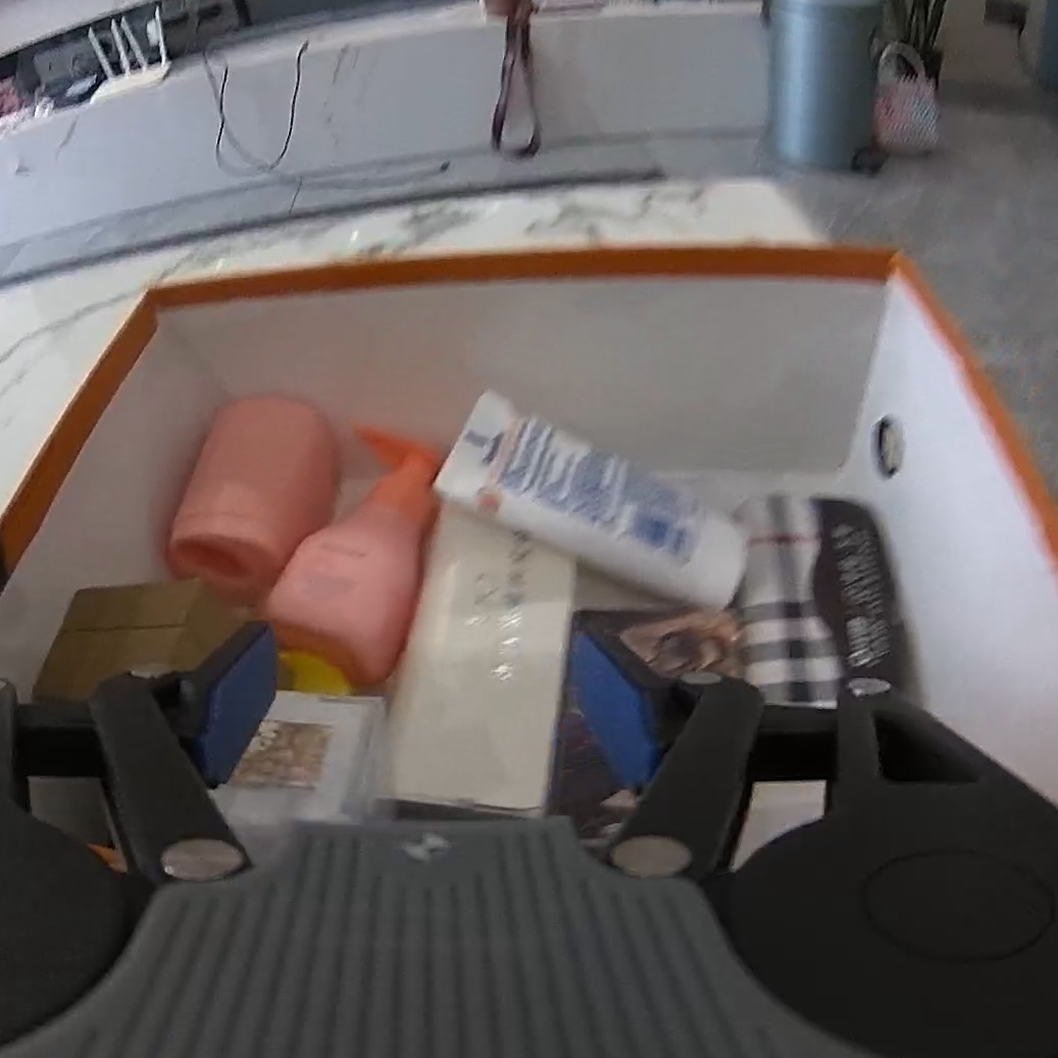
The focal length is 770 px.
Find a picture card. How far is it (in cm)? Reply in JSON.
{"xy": [676, 634], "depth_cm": 24.6}
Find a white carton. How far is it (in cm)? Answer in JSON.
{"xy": [493, 649], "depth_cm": 24.9}
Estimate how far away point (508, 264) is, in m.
0.265
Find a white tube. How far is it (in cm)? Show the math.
Pixel: (595, 516)
Endpoints: (457, 440), (740, 582)
Size in the image = sqrt((740 - 457)**2 + (582 - 440)**2) = 317 px
True size ~ 11.5 cm
Depth = focal length * true size / size in the image = 770 * 11.5 / 317 = 27.9 cm
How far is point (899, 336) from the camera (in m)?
0.241
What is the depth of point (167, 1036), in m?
0.036
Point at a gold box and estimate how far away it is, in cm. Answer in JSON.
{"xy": [136, 634], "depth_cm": 21.0}
